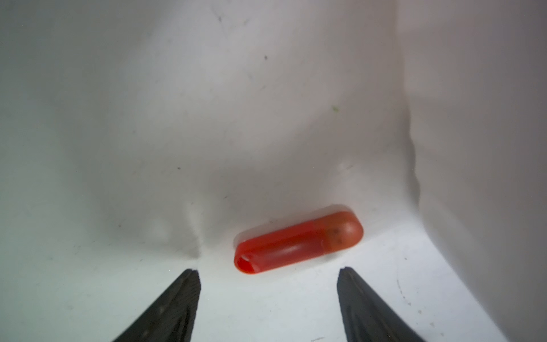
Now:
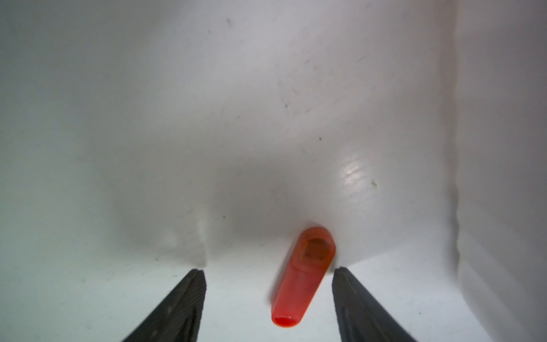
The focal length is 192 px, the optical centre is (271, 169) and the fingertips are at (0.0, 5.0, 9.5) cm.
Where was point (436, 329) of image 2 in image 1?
[425, 274]
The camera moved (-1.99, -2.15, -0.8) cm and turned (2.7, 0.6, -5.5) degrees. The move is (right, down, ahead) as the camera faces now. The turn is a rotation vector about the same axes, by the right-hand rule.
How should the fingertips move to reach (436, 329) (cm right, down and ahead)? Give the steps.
Same point in image 1: (425, 274)
Lens distortion: small, but non-square pixels can throw off triangulation
Depth by eye ≈ 11.5 cm
Right of the camera ≈ 10.0 cm
Down from the camera ≈ 9.0 cm
Offset = (right, down, depth) − fingertips = (10.0, 9.0, 11.5) − (0.0, 5.0, 9.5) = (10.0, 4.0, 2.0) cm
Is that point where the fingertips would close? no
